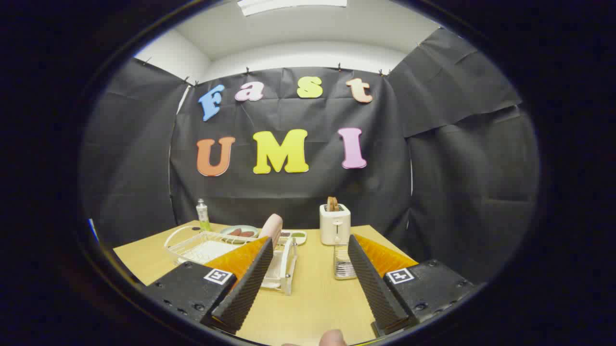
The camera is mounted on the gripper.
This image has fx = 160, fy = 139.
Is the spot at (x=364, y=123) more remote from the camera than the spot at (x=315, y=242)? Yes
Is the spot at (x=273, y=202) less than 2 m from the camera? Yes
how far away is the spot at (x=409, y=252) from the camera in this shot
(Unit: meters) 0.824 m
